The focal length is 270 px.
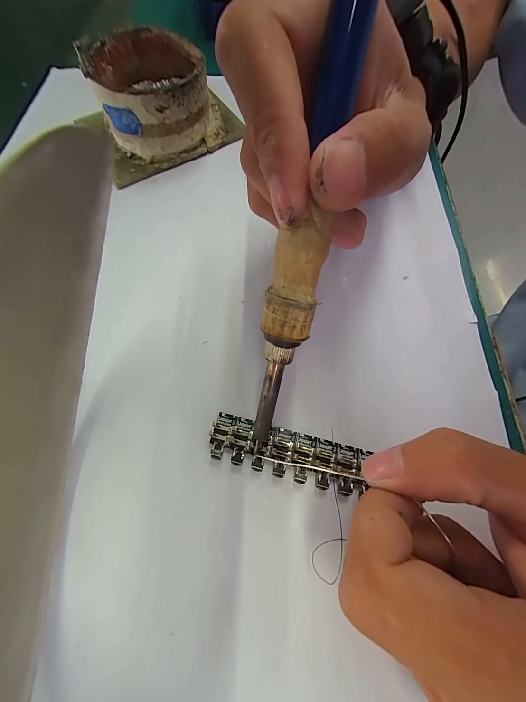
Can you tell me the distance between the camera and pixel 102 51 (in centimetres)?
20.2

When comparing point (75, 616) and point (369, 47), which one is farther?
point (75, 616)

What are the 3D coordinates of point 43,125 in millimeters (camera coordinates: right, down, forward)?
(-245, -252, 305)

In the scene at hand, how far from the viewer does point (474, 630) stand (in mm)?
62

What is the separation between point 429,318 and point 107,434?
0.672ft

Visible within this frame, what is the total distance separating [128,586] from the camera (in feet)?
0.413

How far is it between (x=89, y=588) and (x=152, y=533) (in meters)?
0.032

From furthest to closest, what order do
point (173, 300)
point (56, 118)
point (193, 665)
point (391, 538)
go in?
point (56, 118), point (173, 300), point (193, 665), point (391, 538)

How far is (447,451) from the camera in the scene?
89 millimetres

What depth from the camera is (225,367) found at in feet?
0.539

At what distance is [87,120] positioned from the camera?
23.3 cm

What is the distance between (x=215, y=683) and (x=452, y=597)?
0.112m

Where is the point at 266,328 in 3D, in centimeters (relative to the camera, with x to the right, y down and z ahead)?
(0.1, -0.9, 11.0)

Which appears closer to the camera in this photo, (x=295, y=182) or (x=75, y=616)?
(x=295, y=182)

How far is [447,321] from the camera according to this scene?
0.579 feet

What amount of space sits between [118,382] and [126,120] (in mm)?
187

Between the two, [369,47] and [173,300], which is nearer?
[369,47]

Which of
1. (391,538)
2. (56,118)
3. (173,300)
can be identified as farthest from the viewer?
(56,118)

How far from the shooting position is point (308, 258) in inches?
3.83

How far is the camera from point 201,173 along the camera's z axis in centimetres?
22.5

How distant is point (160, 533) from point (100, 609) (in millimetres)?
36

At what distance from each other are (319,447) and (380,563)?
0.073m

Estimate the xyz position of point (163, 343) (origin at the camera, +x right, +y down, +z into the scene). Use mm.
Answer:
(-61, -5, 168)
